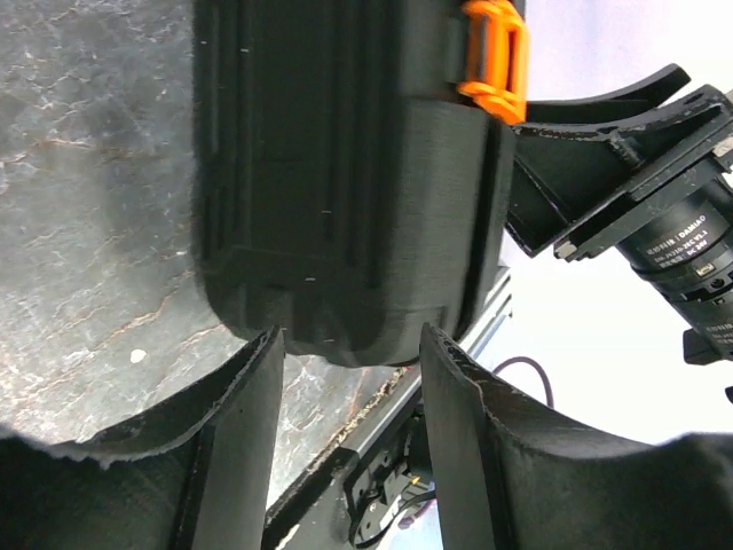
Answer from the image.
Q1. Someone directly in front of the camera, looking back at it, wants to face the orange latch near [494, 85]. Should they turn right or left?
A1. left

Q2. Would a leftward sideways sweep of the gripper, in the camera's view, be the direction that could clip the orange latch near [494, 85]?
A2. no

